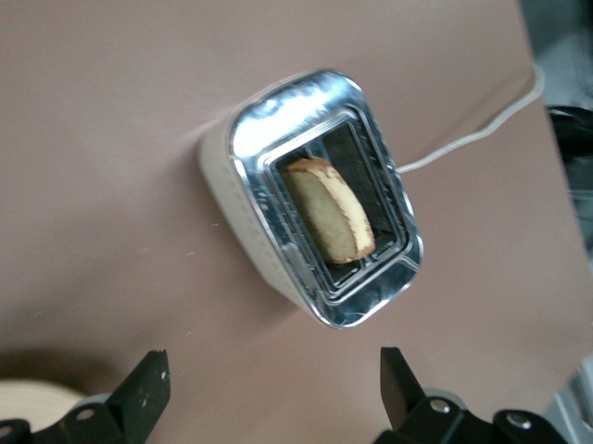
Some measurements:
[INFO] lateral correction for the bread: right
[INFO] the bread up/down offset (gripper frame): up: 50 mm
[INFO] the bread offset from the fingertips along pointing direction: 163 mm
